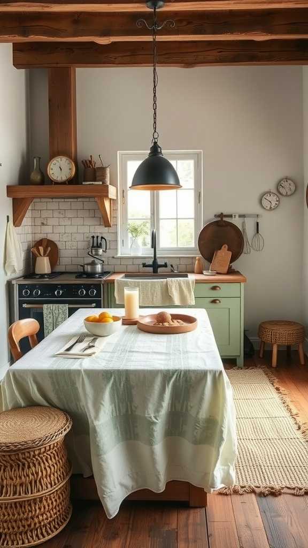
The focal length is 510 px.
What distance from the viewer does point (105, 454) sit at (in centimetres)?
229

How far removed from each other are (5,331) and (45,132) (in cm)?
219

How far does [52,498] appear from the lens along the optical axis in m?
2.29

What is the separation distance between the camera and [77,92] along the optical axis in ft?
17.9

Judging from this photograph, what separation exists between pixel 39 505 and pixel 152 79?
446cm

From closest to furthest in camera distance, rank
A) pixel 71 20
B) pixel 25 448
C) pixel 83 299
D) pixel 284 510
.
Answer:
pixel 25 448
pixel 284 510
pixel 71 20
pixel 83 299

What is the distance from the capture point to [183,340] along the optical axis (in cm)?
278

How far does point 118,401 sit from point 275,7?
2.71 meters

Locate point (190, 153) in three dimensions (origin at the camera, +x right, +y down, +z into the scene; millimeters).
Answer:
(391, -1301, 5535)

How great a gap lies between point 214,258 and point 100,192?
1.38 m

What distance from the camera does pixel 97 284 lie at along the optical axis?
4918 millimetres

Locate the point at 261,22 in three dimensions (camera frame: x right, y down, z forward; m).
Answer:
(0.81, -1.88, 3.82)

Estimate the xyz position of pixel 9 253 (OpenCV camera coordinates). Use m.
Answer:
(-1.35, -0.19, 4.77)

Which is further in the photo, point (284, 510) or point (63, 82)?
point (63, 82)

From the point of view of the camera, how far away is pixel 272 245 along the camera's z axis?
5539 mm

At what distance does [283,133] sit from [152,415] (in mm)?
3979

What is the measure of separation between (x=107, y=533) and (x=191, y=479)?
0.45 metres

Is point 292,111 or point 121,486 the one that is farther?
point 292,111

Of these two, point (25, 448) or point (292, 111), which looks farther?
point (292, 111)

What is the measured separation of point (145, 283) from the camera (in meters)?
4.81

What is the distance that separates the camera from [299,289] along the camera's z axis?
219 inches

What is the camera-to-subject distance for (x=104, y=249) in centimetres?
561

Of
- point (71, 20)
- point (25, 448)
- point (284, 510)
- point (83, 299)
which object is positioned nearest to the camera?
point (25, 448)
